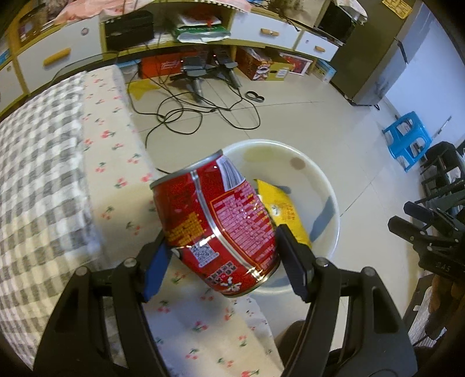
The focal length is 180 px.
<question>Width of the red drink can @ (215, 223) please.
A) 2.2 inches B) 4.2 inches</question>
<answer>A) 2.2 inches</answer>
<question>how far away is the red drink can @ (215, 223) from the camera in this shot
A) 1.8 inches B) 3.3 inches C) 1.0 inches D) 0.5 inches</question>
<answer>B) 3.3 inches</answer>
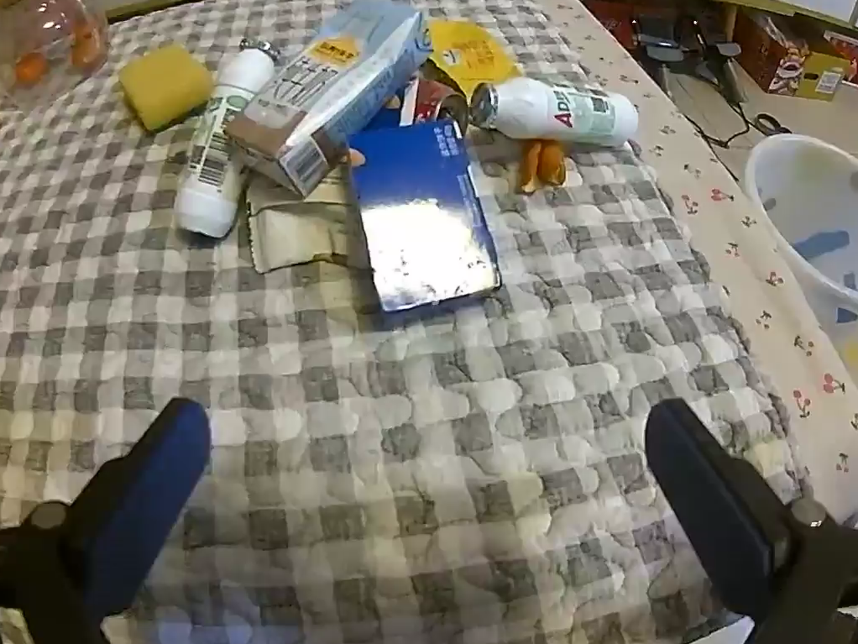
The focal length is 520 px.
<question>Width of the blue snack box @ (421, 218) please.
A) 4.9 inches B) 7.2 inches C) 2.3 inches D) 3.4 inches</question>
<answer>C) 2.3 inches</answer>
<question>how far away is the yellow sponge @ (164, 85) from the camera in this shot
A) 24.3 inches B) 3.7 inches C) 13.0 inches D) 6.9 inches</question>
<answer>C) 13.0 inches</answer>
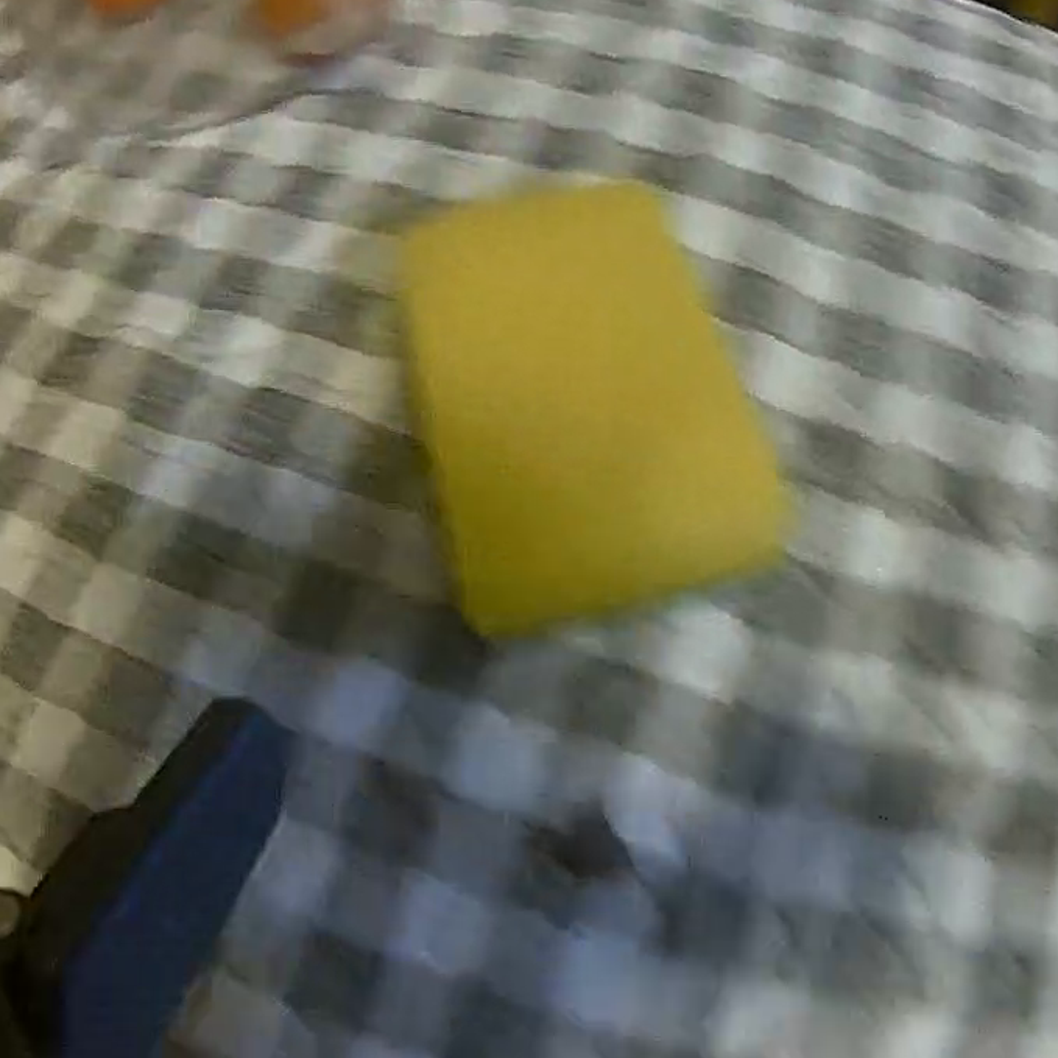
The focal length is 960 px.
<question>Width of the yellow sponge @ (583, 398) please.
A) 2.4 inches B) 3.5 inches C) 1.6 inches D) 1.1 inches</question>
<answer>A) 2.4 inches</answer>
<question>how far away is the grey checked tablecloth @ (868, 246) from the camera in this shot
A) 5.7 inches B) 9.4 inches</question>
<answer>B) 9.4 inches</answer>
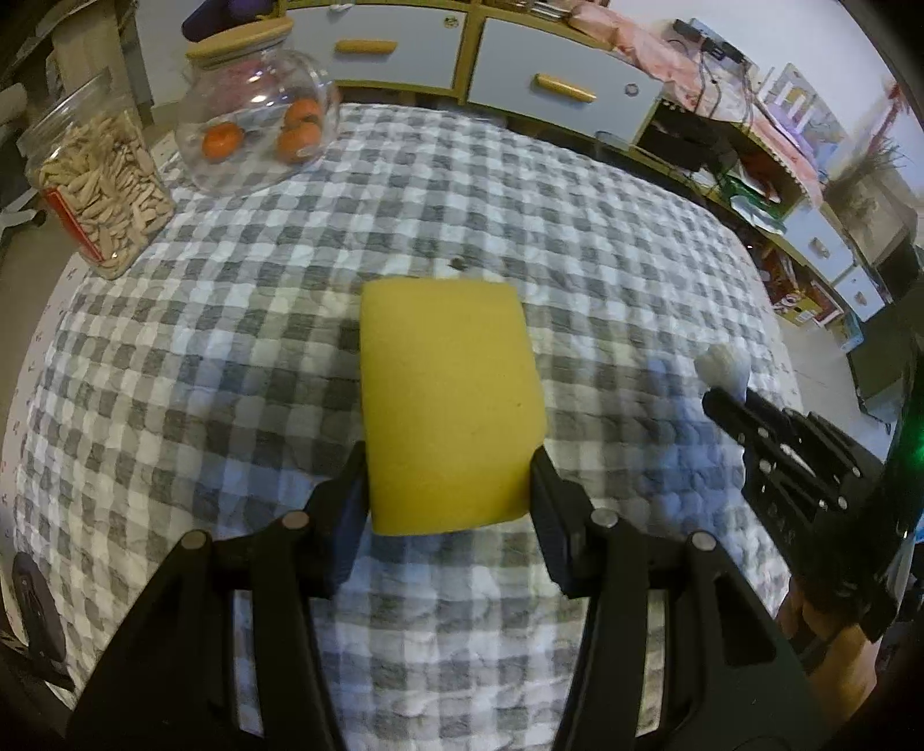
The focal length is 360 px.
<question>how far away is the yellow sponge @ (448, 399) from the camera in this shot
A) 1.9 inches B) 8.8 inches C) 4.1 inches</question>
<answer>C) 4.1 inches</answer>
